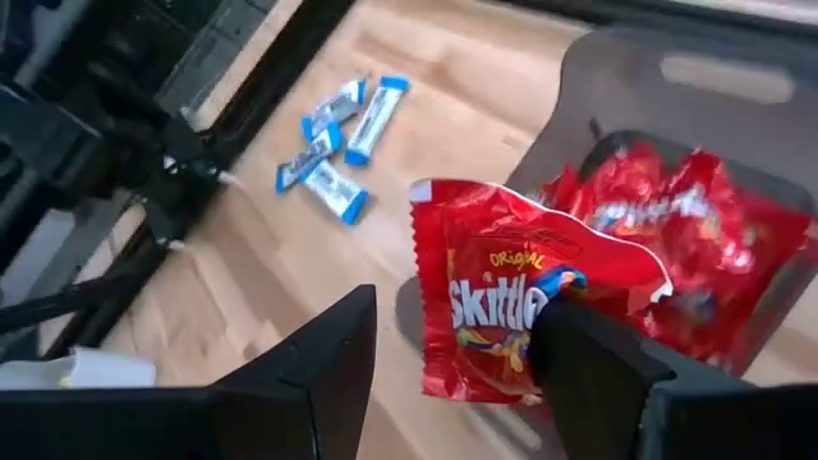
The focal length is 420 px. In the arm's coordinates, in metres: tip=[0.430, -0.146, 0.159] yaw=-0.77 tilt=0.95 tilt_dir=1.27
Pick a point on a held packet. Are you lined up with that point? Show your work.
Held packet: pixel (524, 300)
Going straight down, the gripper lands at: (592, 371)
Offset right in the image ~ 0.016 m, after correcting for the viewing angle (in raw pixels, the point is left of the landing spot)
Offset up in the image ~ -0.002 m
Image right, in the arm's axes = (cos(yaw), sin(yaw)) = (cos(-0.77), sin(-0.77)) = (0.718, -0.696)
Image up, in the arm's axes = (-sin(yaw), cos(yaw)) = (0.696, 0.718)
Move = offset right * image right + offset up * image up = 0.016 * (0.718, -0.696) + (-0.002) * (0.696, 0.718) = (0.010, -0.013) m
Target = tip + move = (0.430, -0.146) + (0.010, -0.013) = (0.440, -0.159) m
Distance to move = sqrt(0.010**2 + (-0.013)**2) = 0.016 m
Lined up (within 0.02 m)? 0.016 < 0.02, so yes
